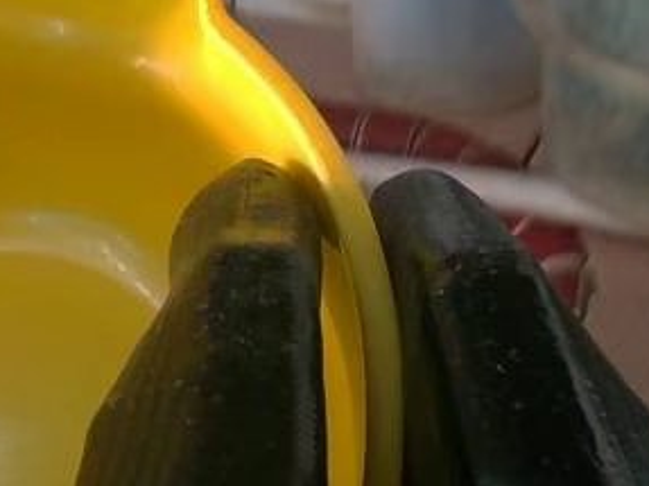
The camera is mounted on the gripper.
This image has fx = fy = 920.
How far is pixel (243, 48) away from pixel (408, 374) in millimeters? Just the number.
45
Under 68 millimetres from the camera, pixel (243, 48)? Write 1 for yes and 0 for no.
0
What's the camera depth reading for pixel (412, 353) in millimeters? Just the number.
73
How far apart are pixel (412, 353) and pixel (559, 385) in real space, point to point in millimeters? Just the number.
13
